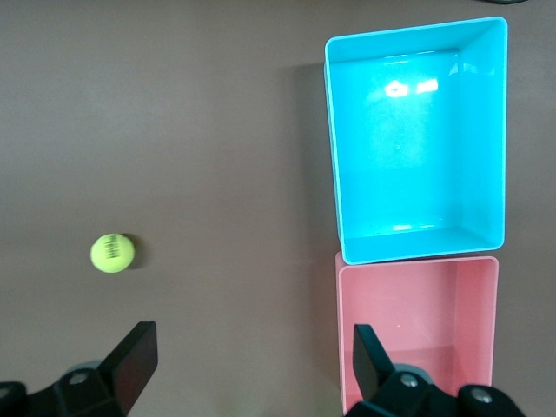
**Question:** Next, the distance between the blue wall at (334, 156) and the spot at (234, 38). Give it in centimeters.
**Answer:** About 25.6 cm apart.

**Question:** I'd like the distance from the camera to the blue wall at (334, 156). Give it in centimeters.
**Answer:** Its depth is about 48.5 cm.

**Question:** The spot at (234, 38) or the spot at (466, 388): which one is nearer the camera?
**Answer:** The spot at (466, 388) sits closer.

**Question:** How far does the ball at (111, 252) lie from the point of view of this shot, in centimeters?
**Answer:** Maybe 56.5 cm.

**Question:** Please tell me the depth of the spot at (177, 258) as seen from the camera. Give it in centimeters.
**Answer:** The camera is 60.7 cm from the spot at (177, 258).

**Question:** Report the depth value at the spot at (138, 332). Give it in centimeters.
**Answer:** Approximately 13.6 cm.

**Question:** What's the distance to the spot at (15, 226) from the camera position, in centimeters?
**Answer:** I'd say 60.0 cm.

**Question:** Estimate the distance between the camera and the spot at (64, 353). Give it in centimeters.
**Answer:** That's 64.5 cm.

